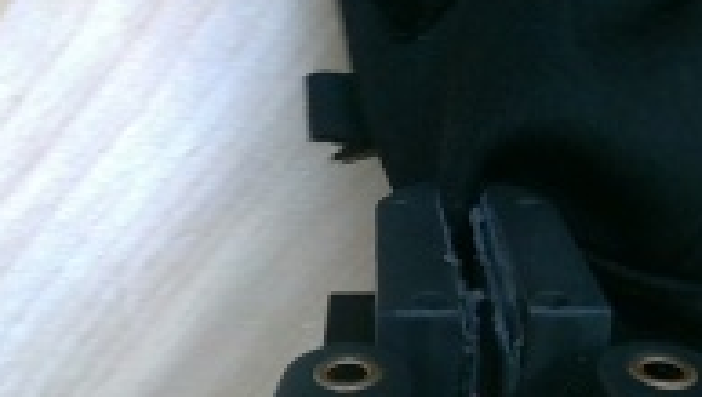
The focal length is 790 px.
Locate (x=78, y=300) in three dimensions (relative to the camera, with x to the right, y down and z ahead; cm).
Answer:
(-5.4, 2.1, 16.1)

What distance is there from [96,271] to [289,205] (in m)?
0.041

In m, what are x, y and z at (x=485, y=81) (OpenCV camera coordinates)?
(0.020, -0.017, 0.119)

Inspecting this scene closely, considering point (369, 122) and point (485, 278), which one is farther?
point (369, 122)

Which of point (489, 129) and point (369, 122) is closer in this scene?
point (489, 129)

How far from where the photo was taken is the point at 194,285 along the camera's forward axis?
0.536 feet

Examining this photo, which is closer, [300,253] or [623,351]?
[623,351]

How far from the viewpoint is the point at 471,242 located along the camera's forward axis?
4.61 inches

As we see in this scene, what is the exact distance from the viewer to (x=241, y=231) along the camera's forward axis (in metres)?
0.168

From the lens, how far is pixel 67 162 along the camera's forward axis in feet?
0.562

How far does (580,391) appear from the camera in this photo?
0.270ft

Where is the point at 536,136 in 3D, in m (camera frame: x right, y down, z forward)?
(0.027, -0.009, 0.115)

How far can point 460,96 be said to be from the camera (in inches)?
4.86

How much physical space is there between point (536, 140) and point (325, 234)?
0.064 meters

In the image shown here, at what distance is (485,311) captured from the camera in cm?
9.5

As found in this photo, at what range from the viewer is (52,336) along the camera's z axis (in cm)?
15.8

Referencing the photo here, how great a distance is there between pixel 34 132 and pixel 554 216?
0.385 ft

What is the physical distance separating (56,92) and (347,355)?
12.1cm

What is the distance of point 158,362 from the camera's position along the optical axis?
0.517ft

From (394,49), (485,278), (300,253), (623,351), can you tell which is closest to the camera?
(623,351)

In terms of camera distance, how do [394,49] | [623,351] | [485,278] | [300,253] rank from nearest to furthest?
[623,351] < [485,278] < [394,49] < [300,253]

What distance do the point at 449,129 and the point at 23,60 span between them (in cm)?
10.3
